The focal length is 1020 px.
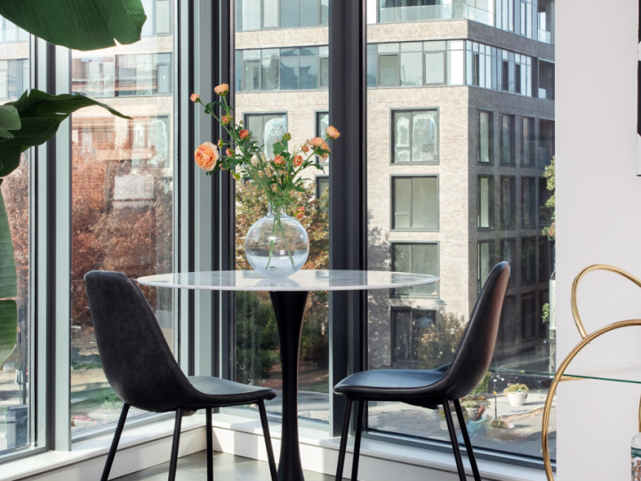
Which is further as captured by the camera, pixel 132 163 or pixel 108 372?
pixel 132 163

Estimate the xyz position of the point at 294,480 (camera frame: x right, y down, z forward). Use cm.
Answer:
(-9, 83, 362)

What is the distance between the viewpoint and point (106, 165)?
14.1 feet

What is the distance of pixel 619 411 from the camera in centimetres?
313

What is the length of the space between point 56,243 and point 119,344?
3.28 ft

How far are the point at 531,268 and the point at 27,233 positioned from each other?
1943mm

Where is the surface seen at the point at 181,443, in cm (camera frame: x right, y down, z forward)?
(-62, 90, 462)

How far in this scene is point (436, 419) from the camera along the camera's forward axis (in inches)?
163

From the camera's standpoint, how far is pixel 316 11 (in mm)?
4421

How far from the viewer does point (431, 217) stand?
4.12 m

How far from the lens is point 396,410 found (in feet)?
13.9

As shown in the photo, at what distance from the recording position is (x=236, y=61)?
472 centimetres

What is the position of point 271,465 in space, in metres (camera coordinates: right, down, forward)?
(-0.16, 0.71, 3.29)

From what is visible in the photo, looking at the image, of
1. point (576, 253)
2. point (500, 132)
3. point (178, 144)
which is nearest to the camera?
point (576, 253)

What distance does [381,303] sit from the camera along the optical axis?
4307 millimetres

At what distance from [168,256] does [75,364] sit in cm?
73

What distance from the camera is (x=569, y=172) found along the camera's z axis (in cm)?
320

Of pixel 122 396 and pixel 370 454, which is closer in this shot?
pixel 122 396

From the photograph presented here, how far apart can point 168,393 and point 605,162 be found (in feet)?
4.98

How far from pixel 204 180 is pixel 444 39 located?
1355mm

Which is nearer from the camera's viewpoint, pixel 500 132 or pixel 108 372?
pixel 108 372

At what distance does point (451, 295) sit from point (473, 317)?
82 centimetres

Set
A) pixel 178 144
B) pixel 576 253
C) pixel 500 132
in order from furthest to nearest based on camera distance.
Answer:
1. pixel 178 144
2. pixel 500 132
3. pixel 576 253
